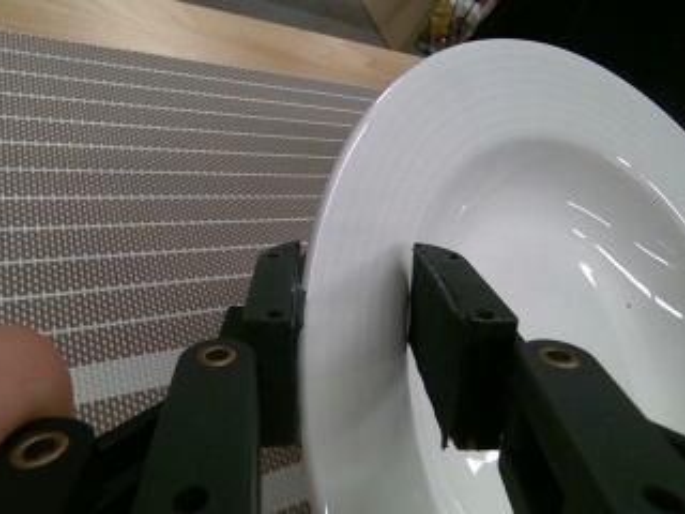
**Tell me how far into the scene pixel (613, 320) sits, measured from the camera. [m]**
About 0.18 m

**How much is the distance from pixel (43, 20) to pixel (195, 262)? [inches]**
About 5 in

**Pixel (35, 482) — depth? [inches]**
About 2 in

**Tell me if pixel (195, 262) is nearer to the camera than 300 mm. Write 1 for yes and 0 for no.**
1

